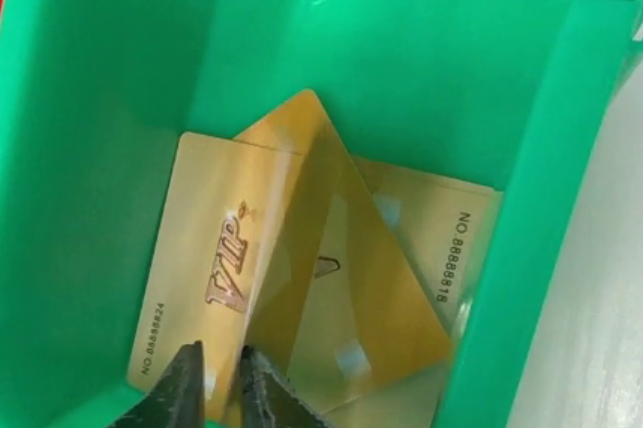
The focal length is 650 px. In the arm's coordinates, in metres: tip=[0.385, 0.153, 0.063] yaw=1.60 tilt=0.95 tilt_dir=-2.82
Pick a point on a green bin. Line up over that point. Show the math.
Green bin: pixel (453, 26)
Going straight down, the gripper lands at: (280, 341)
Gap right in the picture ≈ 0.050 m
Gap up in the picture ≈ 0.088 m
Picture right, in the arm's axes = (cos(yaw), sin(yaw)) = (cos(1.60), sin(1.60)) = (-0.029, 1.000)
Picture up, in the arm's axes = (-sin(yaw), cos(yaw)) = (-1.000, -0.029)
Move = gap right · picture right + gap up · picture up = 0.050 · (-0.029, 1.000) + 0.088 · (-1.000, -0.029) = (-0.089, 0.047) m
Target = tip + move = (0.385, 0.153) + (-0.089, 0.047) = (0.296, 0.200) m
Distance to move = √((-0.089)² + 0.047²) = 0.101 m
Lined up to begin with (within 0.02 m)? 0.101 ≥ 0.02, so no
